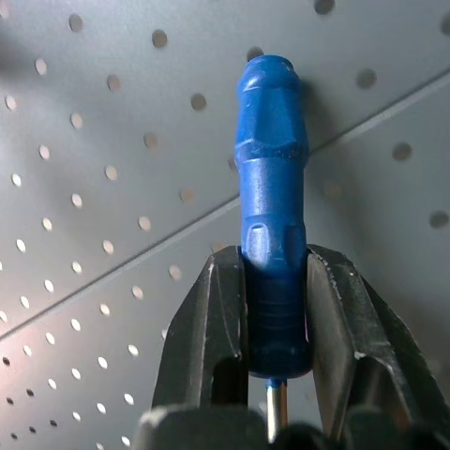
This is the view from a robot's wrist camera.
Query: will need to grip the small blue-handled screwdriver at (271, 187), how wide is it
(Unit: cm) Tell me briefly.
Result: Looks like 1.6 centimetres.
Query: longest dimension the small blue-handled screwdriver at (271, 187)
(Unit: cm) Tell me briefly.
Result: Maybe 8.4 centimetres.
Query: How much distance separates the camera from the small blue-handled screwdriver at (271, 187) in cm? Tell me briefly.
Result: Close to 9.1 centimetres.
